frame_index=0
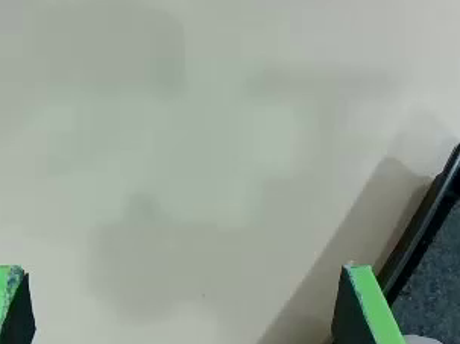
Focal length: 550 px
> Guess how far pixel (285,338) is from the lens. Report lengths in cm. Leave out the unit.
27.2
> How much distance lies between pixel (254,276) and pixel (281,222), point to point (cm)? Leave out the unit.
3.1
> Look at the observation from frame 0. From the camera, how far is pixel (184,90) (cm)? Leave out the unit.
26.4
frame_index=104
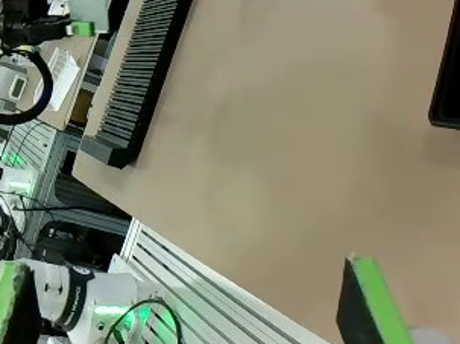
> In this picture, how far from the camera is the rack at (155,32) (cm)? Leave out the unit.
94.6
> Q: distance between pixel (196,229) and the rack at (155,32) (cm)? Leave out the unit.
41.3
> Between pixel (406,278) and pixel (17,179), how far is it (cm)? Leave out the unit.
197.0
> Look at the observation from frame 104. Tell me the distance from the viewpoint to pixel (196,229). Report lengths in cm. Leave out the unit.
70.5
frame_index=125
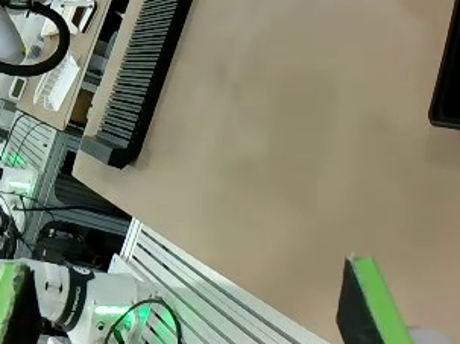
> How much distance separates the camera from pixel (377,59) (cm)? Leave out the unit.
51.9
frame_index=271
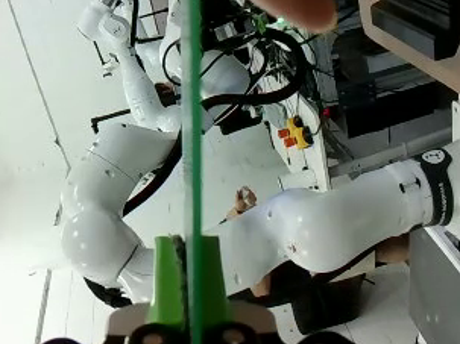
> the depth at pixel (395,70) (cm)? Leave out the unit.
201.9
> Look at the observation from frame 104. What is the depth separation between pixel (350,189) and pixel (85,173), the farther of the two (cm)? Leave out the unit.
59.8
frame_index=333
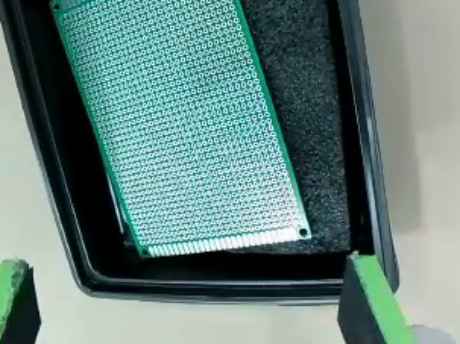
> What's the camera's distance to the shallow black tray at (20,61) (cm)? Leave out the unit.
20.2
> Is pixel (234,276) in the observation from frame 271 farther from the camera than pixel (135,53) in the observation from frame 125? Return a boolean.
False
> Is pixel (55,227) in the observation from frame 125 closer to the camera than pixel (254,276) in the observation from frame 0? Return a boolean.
False
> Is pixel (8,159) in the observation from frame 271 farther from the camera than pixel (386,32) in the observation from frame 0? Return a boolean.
True
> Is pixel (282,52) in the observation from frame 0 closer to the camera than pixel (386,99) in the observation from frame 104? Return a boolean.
True
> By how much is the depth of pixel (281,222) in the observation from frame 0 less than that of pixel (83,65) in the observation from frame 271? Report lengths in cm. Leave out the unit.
461.2
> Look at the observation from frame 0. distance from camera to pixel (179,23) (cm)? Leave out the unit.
26.5
